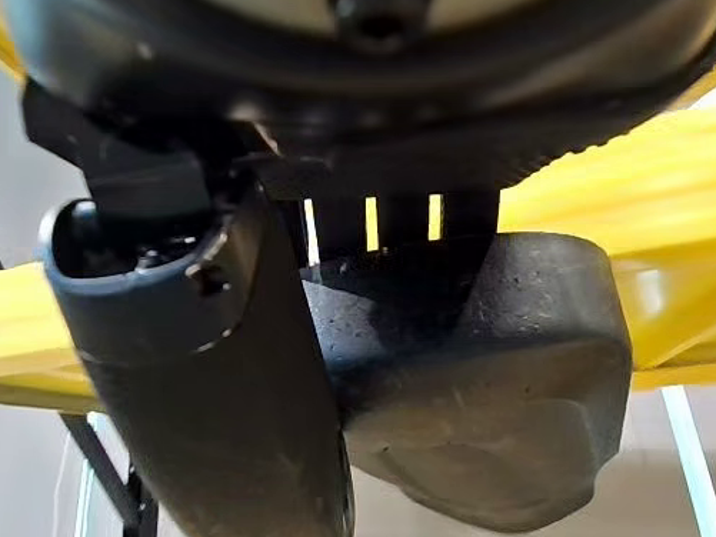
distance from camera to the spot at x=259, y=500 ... 7.4 cm
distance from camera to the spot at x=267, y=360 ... 6.4 cm
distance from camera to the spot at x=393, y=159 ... 6.3 cm
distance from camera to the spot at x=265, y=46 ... 5.1 cm
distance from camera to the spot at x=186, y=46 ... 5.0 cm
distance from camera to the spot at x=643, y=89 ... 5.4 cm
